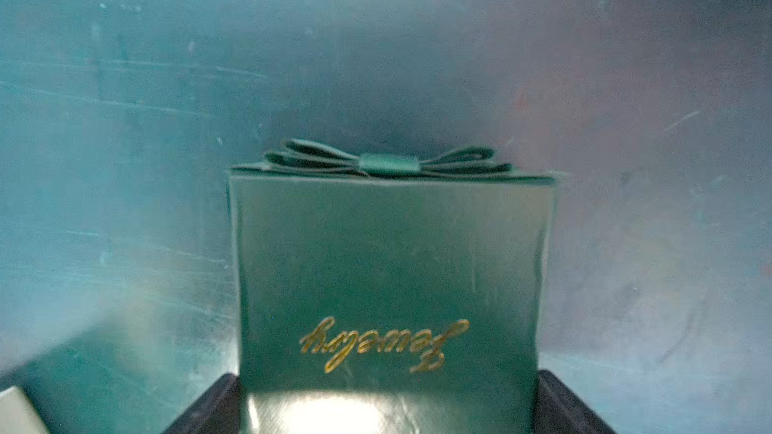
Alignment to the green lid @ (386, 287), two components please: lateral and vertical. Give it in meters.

right: 0.002 m, up: 0.037 m

